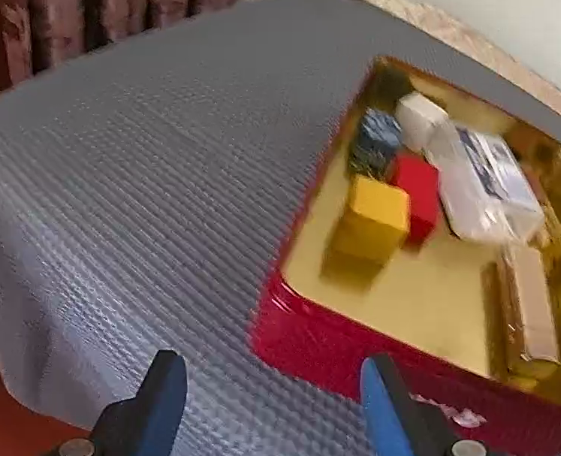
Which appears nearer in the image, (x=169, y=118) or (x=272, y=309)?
(x=272, y=309)

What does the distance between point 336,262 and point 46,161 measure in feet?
0.605

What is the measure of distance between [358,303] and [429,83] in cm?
18.8

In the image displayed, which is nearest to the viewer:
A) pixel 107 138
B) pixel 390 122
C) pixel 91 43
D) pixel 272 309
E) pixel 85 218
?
pixel 272 309

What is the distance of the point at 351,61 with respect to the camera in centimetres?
40.7

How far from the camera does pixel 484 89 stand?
452 mm

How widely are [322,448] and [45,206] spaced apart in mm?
192

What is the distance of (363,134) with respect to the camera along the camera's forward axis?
11.63 inches

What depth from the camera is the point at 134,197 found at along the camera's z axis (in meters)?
0.248

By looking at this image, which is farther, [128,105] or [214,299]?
[128,105]

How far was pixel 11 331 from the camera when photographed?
33.8 centimetres

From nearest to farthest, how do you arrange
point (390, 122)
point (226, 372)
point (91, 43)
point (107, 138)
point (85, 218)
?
1. point (226, 372)
2. point (85, 218)
3. point (107, 138)
4. point (390, 122)
5. point (91, 43)

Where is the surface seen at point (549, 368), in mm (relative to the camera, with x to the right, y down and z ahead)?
(146, 75, 211)

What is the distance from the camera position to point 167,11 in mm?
719

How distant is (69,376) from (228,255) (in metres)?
0.236

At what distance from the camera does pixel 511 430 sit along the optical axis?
17.2cm

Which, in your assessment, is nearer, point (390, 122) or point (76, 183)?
point (76, 183)

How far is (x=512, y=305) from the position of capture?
0.776 ft

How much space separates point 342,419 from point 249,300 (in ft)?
0.237

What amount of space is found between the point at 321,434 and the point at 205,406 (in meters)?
0.053

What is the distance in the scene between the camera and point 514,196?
26.7cm

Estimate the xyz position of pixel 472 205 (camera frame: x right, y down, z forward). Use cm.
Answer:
(11.8, -1.4, 26.5)

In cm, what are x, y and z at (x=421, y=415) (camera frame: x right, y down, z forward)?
(2.9, 3.8, 8.6)
